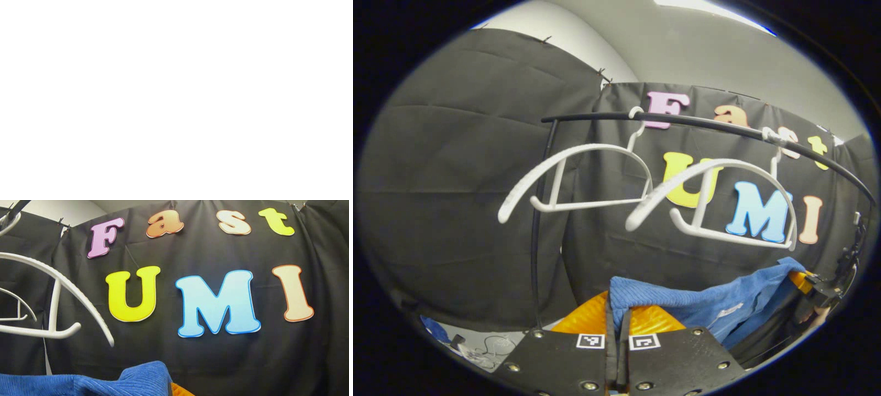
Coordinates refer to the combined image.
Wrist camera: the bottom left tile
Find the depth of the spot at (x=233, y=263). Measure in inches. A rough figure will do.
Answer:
26 in
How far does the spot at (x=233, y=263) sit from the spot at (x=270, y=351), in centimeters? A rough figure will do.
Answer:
46 cm
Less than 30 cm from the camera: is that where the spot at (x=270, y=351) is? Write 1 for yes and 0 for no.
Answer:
0
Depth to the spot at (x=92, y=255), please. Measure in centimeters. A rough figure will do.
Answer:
88 cm
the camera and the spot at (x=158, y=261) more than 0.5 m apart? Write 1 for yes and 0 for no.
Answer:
1
